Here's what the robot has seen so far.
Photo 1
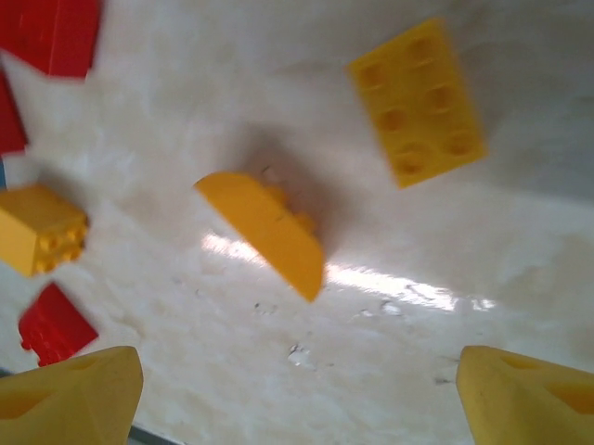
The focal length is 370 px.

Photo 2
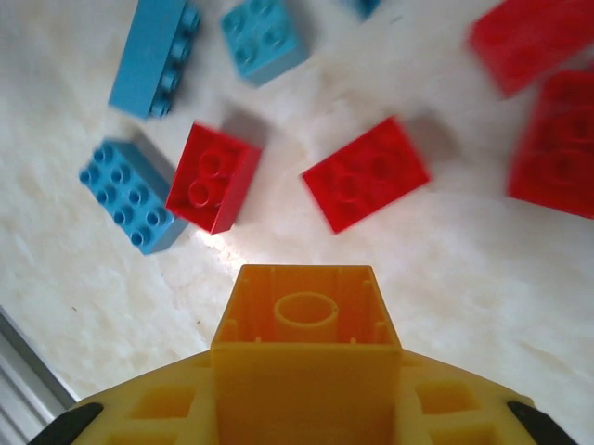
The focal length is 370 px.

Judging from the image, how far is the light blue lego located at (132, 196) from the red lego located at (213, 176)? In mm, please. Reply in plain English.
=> Roughly 52 mm in a straight line.
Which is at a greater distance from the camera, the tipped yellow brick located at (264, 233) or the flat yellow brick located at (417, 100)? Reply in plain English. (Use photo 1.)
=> Probably the tipped yellow brick.
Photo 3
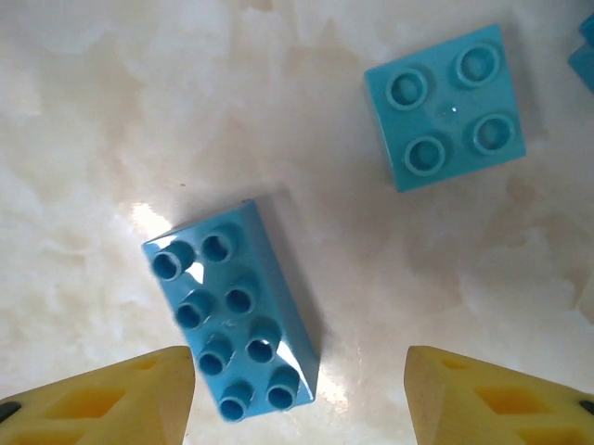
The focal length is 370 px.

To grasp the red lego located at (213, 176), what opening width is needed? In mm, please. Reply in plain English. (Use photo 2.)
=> 37 mm
